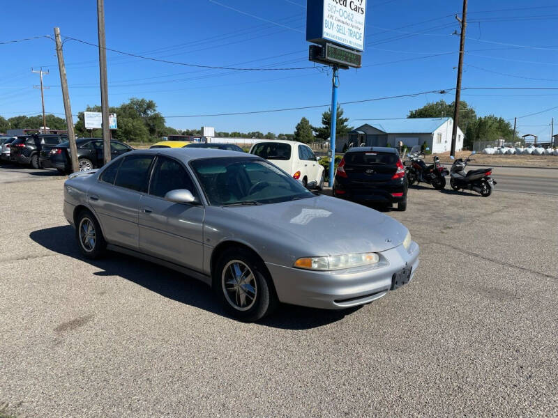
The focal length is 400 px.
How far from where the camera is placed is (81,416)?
2379mm

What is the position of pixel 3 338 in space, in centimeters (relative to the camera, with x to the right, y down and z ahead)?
(-227, 107, 326)

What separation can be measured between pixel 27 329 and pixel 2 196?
915 centimetres

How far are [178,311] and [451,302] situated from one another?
2.80 metres

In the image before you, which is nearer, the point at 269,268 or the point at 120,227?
the point at 269,268

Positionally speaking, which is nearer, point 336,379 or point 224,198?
point 336,379

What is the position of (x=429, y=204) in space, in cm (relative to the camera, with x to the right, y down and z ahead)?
(413, -12, 1091)

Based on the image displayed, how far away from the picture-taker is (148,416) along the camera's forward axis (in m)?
2.39

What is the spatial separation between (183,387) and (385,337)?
5.59 ft

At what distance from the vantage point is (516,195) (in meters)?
13.0

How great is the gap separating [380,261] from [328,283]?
0.54 metres

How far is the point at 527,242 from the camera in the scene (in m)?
6.82

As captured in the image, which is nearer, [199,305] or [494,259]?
[199,305]

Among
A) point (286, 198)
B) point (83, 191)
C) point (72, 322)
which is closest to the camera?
point (72, 322)

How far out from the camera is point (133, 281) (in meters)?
4.59

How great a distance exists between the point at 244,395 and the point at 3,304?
2832 mm

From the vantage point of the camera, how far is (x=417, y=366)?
9.73ft

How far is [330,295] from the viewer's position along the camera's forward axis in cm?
319

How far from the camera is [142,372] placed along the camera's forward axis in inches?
112

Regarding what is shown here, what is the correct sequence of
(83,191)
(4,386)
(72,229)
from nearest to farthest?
(4,386) < (83,191) < (72,229)

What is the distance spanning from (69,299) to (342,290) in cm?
283

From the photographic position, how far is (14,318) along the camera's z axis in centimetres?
364

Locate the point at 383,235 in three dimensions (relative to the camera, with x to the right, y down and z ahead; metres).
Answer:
(0.95, 0.25, 3.63)
